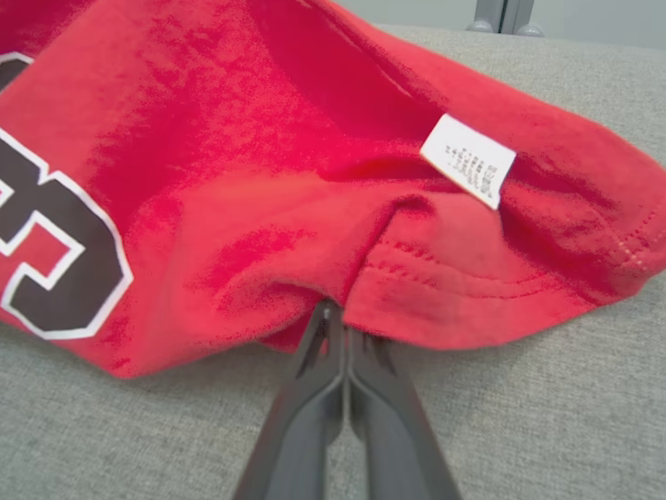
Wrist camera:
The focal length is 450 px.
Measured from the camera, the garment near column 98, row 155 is 6 in away.
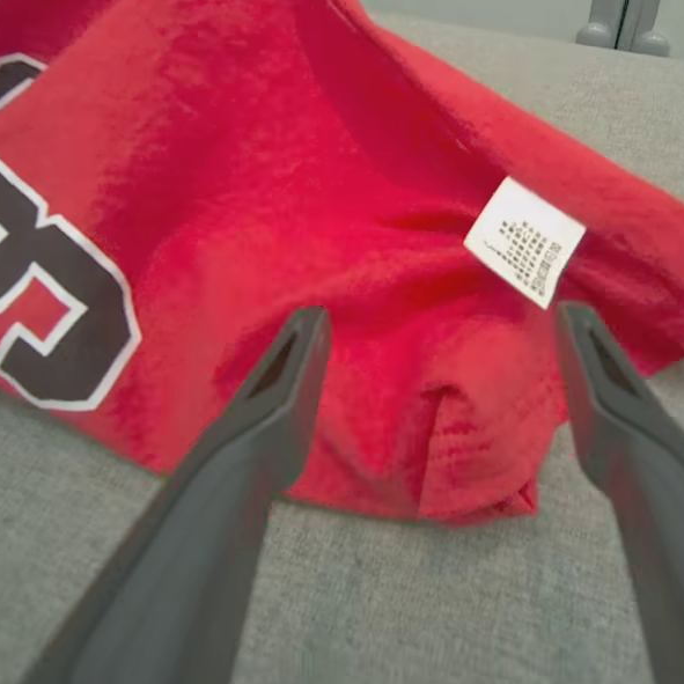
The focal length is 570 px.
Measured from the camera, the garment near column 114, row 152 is 6 in away.
